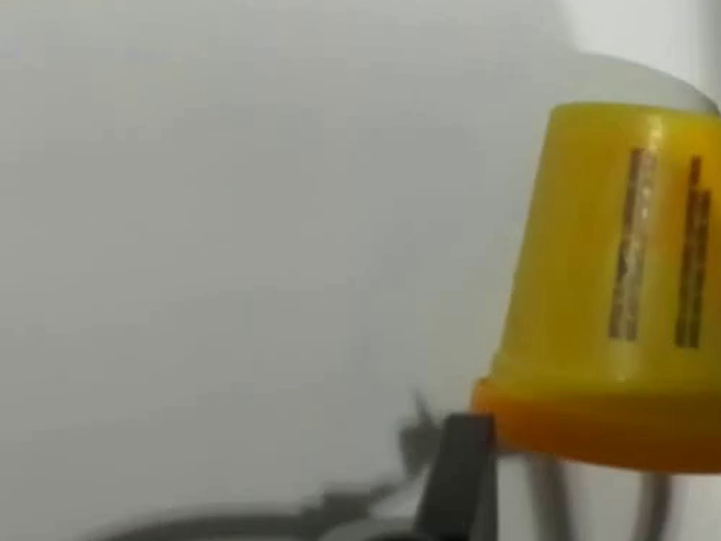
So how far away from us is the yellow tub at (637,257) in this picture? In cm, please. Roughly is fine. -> It's roughly 16 cm from the lens.
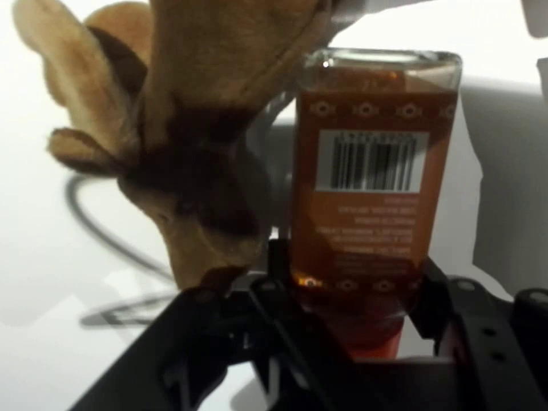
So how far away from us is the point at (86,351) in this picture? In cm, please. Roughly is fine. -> It's roughly 25 cm from the lens.
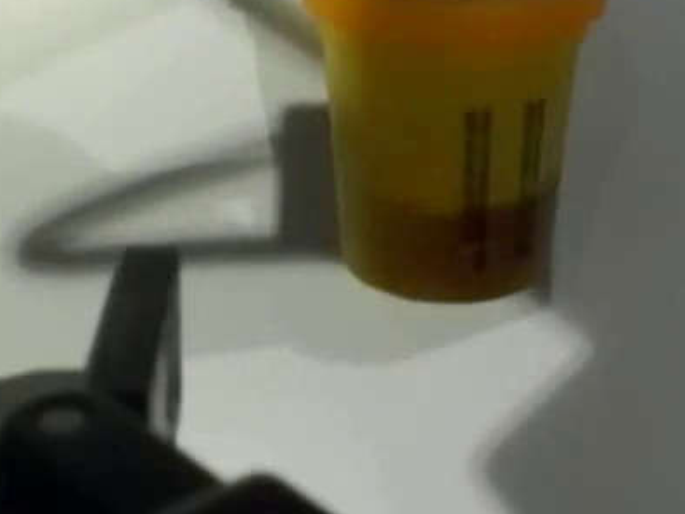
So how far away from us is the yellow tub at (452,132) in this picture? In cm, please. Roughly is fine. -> It's roughly 21 cm from the lens.
